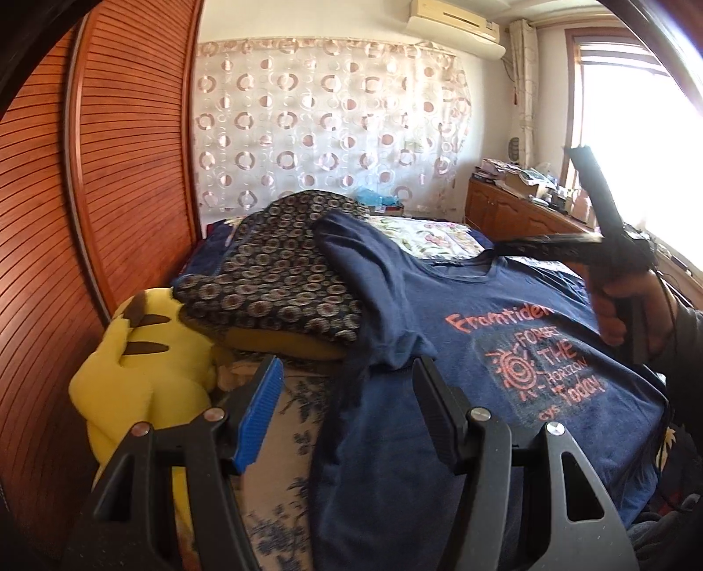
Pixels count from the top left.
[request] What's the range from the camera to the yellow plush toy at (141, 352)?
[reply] 0.338 meters
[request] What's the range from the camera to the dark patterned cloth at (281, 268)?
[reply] 0.289 meters
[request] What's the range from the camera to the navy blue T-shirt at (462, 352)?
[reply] 0.277 meters
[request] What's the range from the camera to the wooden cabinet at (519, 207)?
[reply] 1.584 meters
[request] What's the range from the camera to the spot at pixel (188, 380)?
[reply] 0.363 meters
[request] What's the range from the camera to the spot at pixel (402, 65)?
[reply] 1.510 meters
